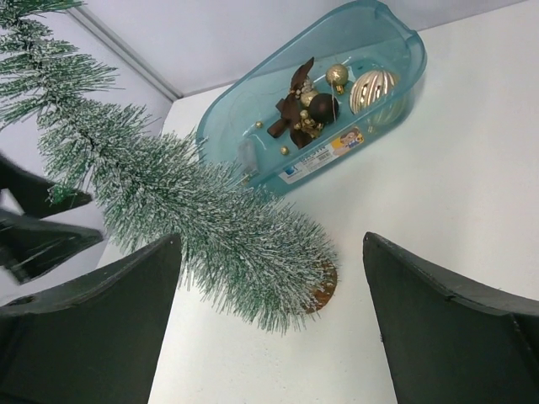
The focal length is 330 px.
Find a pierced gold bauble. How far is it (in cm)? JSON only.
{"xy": [338, 73], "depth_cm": 53.5}
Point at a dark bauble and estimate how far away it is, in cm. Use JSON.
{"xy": [324, 105], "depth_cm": 50.4}
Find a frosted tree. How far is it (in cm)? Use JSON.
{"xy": [257, 256], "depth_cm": 31.2}
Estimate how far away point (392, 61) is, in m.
0.48
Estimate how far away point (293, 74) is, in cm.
57.6
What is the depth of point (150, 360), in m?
0.11
